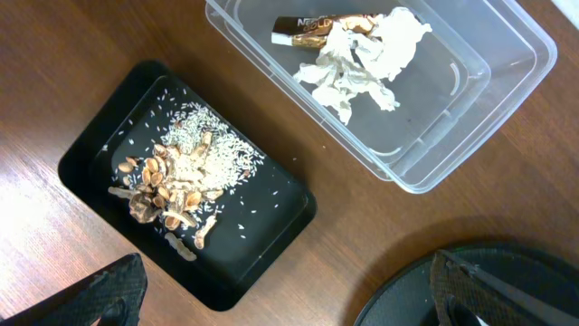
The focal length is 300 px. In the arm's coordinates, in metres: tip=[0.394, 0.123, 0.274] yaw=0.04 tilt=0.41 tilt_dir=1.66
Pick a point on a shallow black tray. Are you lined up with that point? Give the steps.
Shallow black tray: at (218, 277)
Where the gripper would land: (294, 183)
Error right in the picture ≈ -0.098 m
Error up in the picture ≈ -0.127 m
Picture right, in the arm's axes = (cos(yaw), sin(yaw)) = (cos(0.04), sin(0.04)) = (0.999, 0.040)
Picture up, in the arm's axes = (-sin(yaw), cos(yaw)) = (-0.040, 0.999)
Move = error right × picture right + error up × picture up = -0.098 × (0.999, 0.040) + (-0.127) × (-0.040, 0.999) = (-0.093, -0.131) m
Goal = tip + move = (0.394, 0.123) + (-0.093, -0.131) = (0.301, -0.008) m
Length of the move = √((-0.093)² + (-0.131)²) = 0.161 m
Lined up (within 0.02 m)? 0.161 ≥ 0.02, so no
